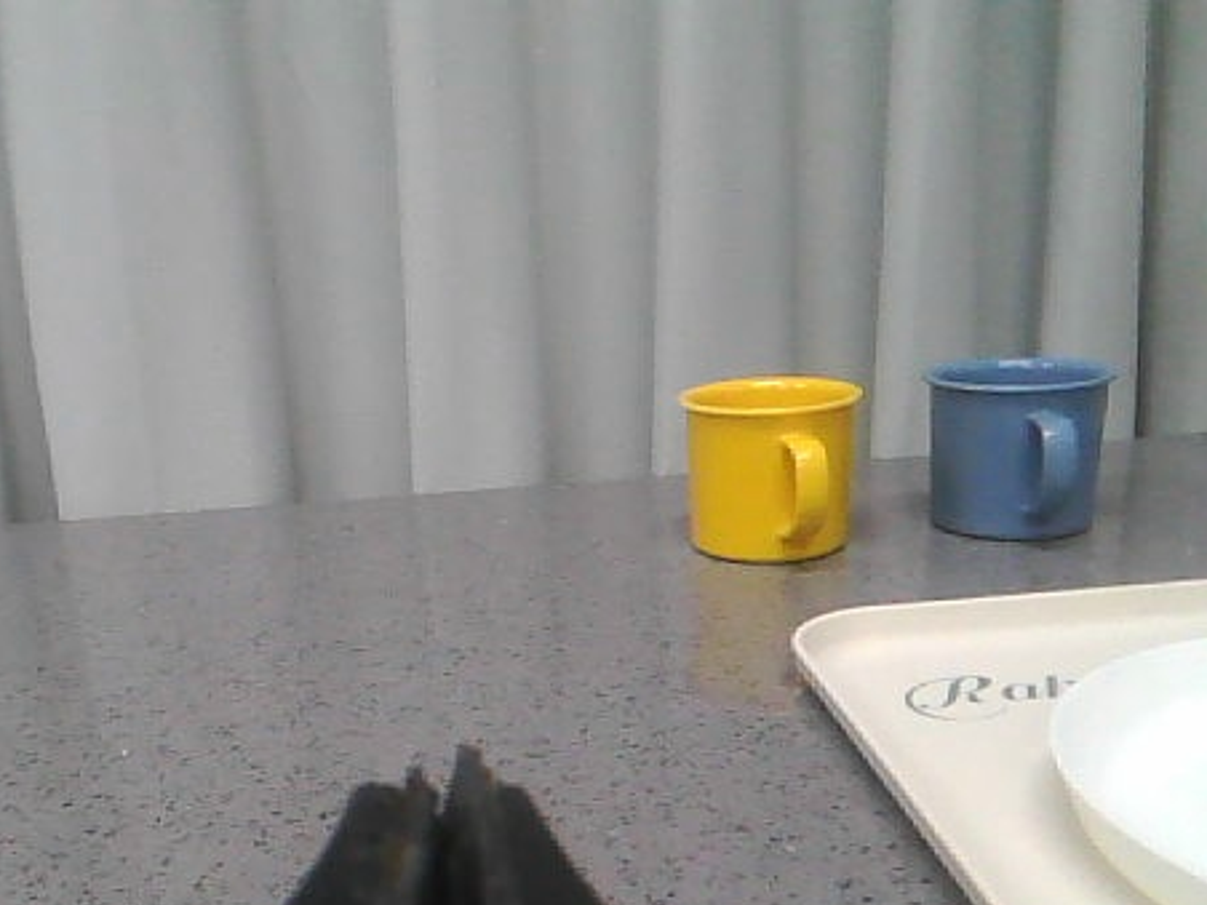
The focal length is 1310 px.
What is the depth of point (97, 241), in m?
0.679
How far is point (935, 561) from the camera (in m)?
0.542
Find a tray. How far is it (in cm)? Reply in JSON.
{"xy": [943, 687], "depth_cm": 41.4}
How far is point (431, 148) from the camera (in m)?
0.675
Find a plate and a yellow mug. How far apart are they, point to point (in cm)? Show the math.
Plate: at (1176, 735), depth ≈ 36.0 cm
Yellow mug: at (767, 439), depth ≈ 53.4 cm
Gap across the image ≈ 12.1 cm
Depth gap = 53.4 − 36.0 = 17.4 cm
Distance = √(gap across the image² + depth gap²) = √(12.1² + 17.4²) = 21.2 cm
